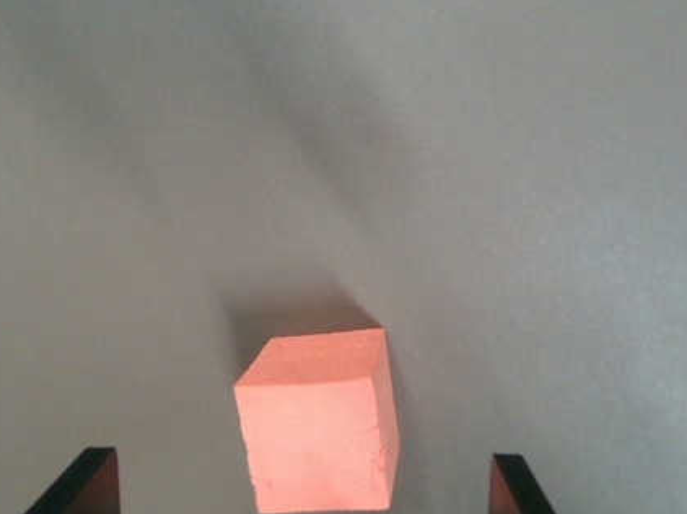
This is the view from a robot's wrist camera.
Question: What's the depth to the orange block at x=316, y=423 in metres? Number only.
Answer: 0.261

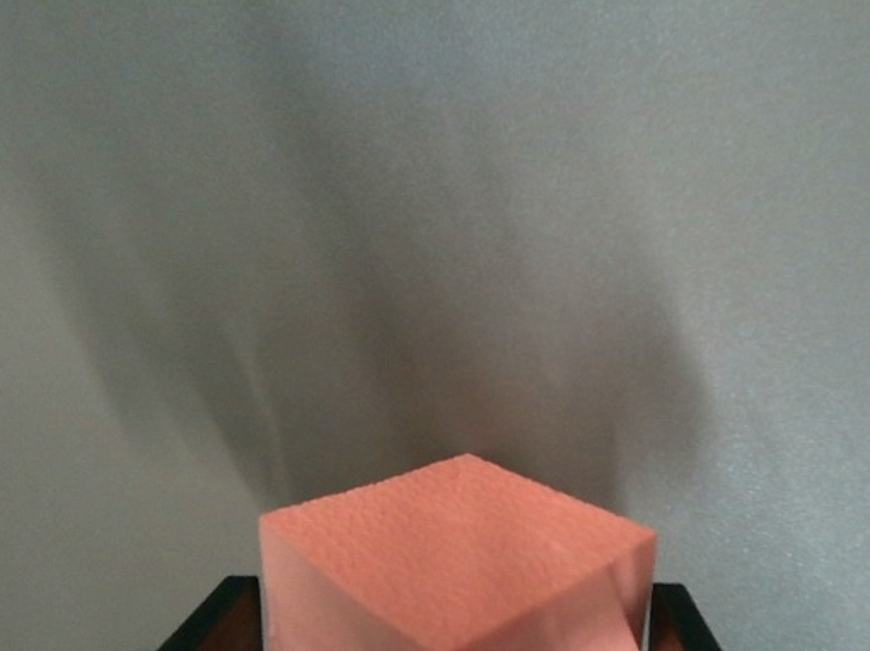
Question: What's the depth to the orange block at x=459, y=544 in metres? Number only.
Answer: 0.129

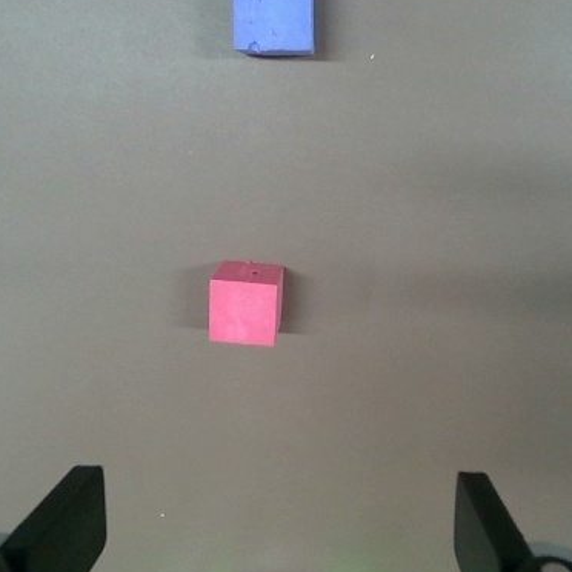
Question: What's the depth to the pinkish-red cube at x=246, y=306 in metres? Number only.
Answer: 0.529

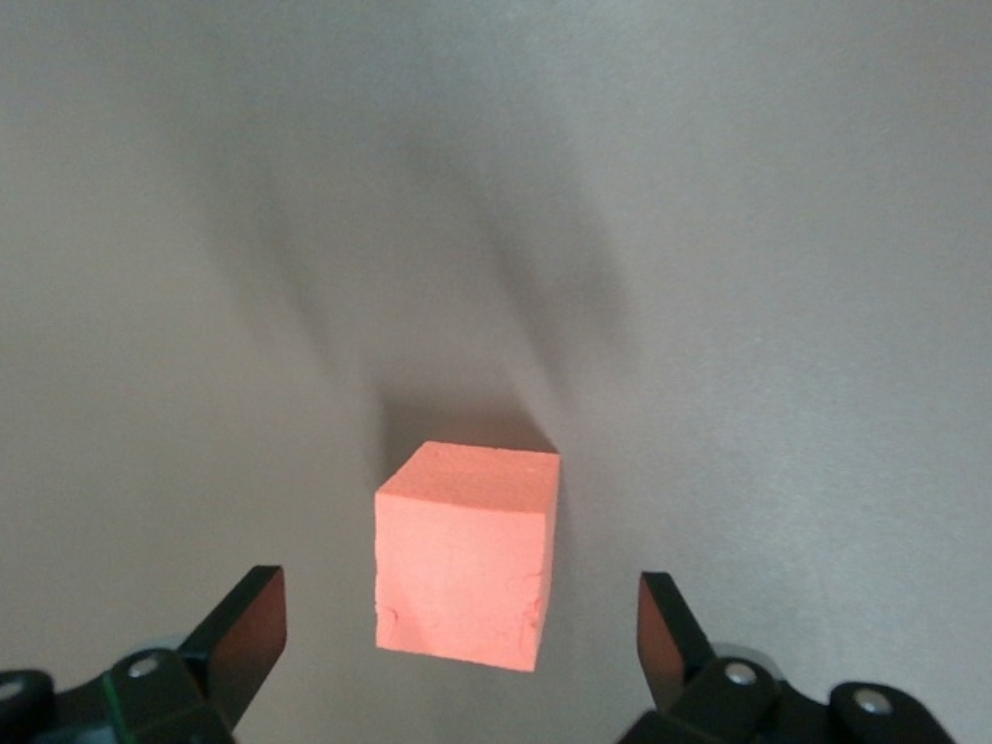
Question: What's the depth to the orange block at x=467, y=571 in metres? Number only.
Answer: 0.202

